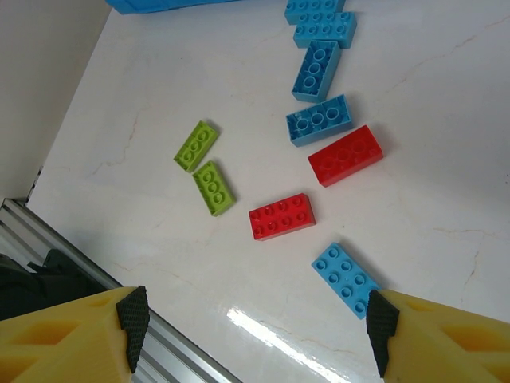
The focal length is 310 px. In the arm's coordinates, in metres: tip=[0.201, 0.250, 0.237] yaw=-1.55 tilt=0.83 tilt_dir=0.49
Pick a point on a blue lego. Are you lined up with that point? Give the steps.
Blue lego: pixel (347, 279)
Spot straight below the gripper: (361, 284)
Error right in the image ~ -0.012 m
Error up in the image ~ 0.004 m
Image right, in the arm's axes = (cos(yaw), sin(yaw)) = (cos(-1.55), sin(-1.55)) = (0.021, -1.000)
Image up, in the arm's axes = (-sin(yaw), cos(yaw)) = (1.000, 0.021)
Move = error right * image right + error up * image up = -0.012 * (0.021, -1.000) + 0.004 * (1.000, 0.021) = (0.004, 0.012) m
Goal = tip + move = (0.201, 0.250) + (0.004, 0.012) = (0.205, 0.262) m
Distance to move = sqrt(0.004**2 + 0.012**2) = 0.013 m
Lined up (within 0.02 m)? 0.013 < 0.02, so yes
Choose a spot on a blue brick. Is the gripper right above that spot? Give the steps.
Blue brick: pixel (337, 27)
Spot straight below the gripper: (361, 284)
Error right in the image ~ -0.004 m
Error up in the image ~ 0.263 m
Image right, in the arm's axes = (cos(yaw), sin(yaw)) = (cos(-1.55), sin(-1.55)) = (0.021, -1.000)
Image up, in the arm's axes = (-sin(yaw), cos(yaw)) = (1.000, 0.021)
Move = error right * image right + error up * image up = -0.004 * (0.021, -1.000) + 0.263 * (1.000, 0.021) = (0.263, 0.010) m
Goal = tip + move = (0.201, 0.250) + (0.263, 0.010) = (0.464, 0.260) m
Distance to move = sqrt(0.263**2 + 0.010**2) = 0.263 m
Lined up (within 0.02 m)? 0.263 >= 0.02, so no
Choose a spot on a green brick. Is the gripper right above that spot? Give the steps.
Green brick: pixel (192, 152)
Spot straight below the gripper: (361, 284)
Error right in the image ~ -0.200 m
Error up in the image ~ 0.160 m
Image right, in the arm's axes = (cos(yaw), sin(yaw)) = (cos(-1.55), sin(-1.55)) = (0.021, -1.000)
Image up, in the arm's axes = (-sin(yaw), cos(yaw)) = (1.000, 0.021)
Move = error right * image right + error up * image up = -0.200 * (0.021, -1.000) + 0.160 * (1.000, 0.021) = (0.156, 0.203) m
Goal = tip + move = (0.201, 0.250) + (0.156, 0.203) = (0.357, 0.453) m
Distance to move = sqrt(0.156**2 + 0.203**2) = 0.256 m
Lined up (within 0.02 m)? 0.256 >= 0.02, so no
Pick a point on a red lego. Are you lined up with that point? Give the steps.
Red lego: pixel (356, 151)
Spot straight below the gripper: (361, 284)
Error right in the image ~ 0.005 m
Error up in the image ~ 0.121 m
Image right, in the arm's axes = (cos(yaw), sin(yaw)) = (cos(-1.55), sin(-1.55)) = (0.021, -1.000)
Image up, in the arm's axes = (-sin(yaw), cos(yaw)) = (1.000, 0.021)
Move = error right * image right + error up * image up = 0.005 * (0.021, -1.000) + 0.121 * (1.000, 0.021) = (0.121, -0.002) m
Goal = tip + move = (0.201, 0.250) + (0.121, -0.002) = (0.322, 0.248) m
Distance to move = sqrt(0.121**2 + (-0.002)**2) = 0.121 m
Lined up (within 0.02 m)? 0.121 >= 0.02, so no
